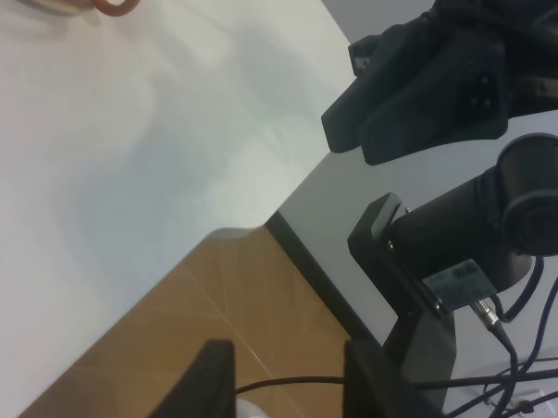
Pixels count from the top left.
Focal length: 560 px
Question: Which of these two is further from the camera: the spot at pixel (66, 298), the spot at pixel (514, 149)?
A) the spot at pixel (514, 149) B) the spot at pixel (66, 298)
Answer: A

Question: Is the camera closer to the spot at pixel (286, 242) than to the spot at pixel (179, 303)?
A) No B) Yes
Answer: A

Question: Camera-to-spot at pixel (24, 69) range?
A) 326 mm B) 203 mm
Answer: A

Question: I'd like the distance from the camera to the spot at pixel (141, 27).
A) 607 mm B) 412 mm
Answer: B

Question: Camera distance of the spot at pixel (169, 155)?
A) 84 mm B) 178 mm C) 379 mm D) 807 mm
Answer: C

